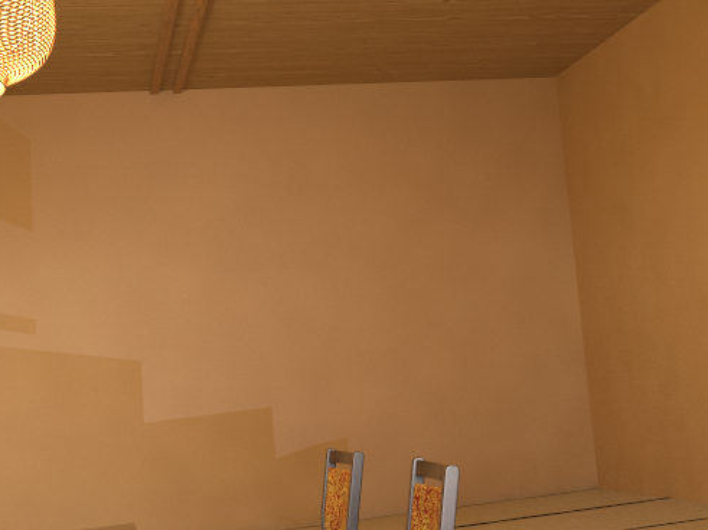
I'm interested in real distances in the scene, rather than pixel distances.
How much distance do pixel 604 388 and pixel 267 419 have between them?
1.95 m

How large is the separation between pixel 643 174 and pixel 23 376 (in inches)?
136

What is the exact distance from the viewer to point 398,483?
7283mm

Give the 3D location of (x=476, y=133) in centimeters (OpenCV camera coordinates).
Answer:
(73, -78, 762)

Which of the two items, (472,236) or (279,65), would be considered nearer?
(279,65)

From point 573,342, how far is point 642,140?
58.4 inches

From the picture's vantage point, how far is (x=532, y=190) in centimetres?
765

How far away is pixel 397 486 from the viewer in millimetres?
7281

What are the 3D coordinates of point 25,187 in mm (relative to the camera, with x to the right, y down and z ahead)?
(-1754, -405, 7067)

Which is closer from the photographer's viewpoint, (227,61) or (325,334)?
(227,61)

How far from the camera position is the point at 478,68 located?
7.39 m

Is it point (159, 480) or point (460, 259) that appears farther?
point (460, 259)

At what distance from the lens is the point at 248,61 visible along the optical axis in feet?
22.4

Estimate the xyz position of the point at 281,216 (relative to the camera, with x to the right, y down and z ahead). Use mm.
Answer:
(-403, -269, 7328)

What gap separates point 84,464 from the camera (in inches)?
274

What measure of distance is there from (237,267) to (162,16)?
174 cm

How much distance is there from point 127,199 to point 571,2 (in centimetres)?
264

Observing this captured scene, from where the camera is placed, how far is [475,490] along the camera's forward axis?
7.37 m

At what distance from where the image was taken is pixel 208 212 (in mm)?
7251

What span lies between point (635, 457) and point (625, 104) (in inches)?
76.2

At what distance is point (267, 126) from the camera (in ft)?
24.2
